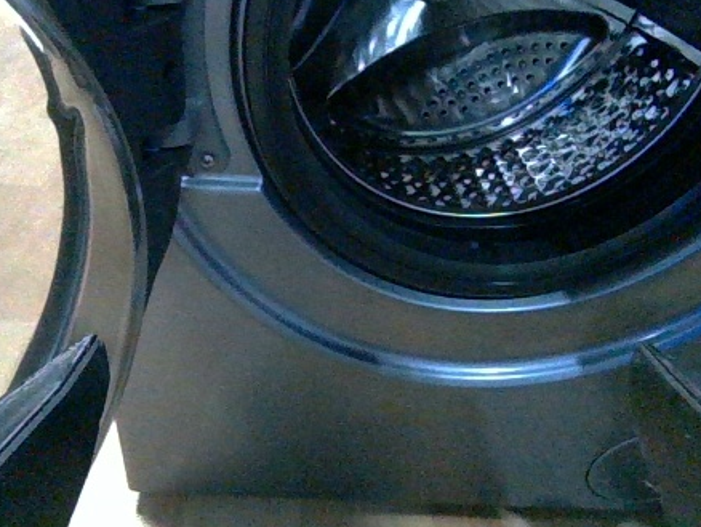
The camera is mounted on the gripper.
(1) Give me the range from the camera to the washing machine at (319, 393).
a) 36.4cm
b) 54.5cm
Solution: b
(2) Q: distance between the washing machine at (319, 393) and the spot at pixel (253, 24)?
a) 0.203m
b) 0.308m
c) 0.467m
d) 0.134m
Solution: b
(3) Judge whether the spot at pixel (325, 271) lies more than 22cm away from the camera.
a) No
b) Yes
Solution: b
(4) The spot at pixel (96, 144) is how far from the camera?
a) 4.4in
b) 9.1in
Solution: b
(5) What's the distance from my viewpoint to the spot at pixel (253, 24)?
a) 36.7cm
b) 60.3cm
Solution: a
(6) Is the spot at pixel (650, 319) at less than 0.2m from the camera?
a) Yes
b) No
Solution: b
